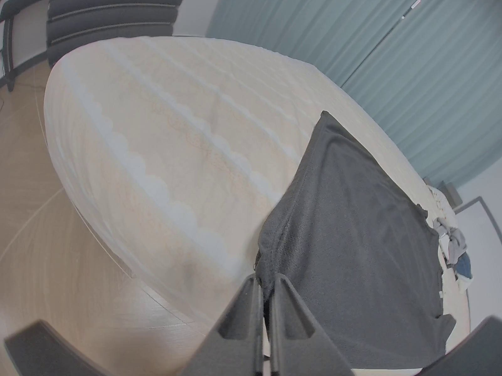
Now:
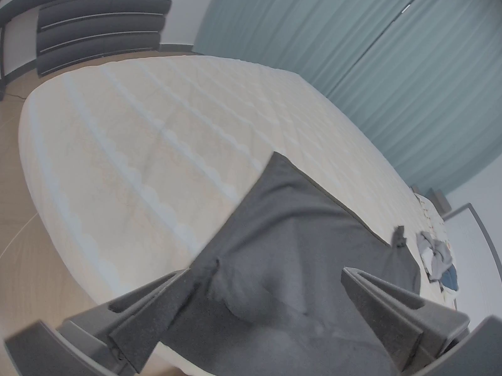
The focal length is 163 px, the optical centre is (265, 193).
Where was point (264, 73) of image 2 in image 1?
[286, 61]
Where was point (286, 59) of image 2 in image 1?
[298, 51]
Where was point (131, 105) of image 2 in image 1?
[181, 70]
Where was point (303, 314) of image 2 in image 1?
[364, 267]
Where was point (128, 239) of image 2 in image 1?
[204, 182]
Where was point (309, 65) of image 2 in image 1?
[322, 57]
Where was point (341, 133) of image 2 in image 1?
[360, 120]
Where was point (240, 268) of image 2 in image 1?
[314, 217]
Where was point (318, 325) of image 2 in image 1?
[375, 280]
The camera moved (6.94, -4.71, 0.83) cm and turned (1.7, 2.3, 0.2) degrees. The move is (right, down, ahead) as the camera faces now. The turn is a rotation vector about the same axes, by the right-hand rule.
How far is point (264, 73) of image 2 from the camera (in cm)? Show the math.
In image 1: (286, 61)
Lens distortion: too large to triangulate
Depth ≈ 60.7 cm
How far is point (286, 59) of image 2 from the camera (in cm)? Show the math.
In image 1: (298, 51)
Lens distortion: too large to triangulate
Depth ≈ 127.3 cm
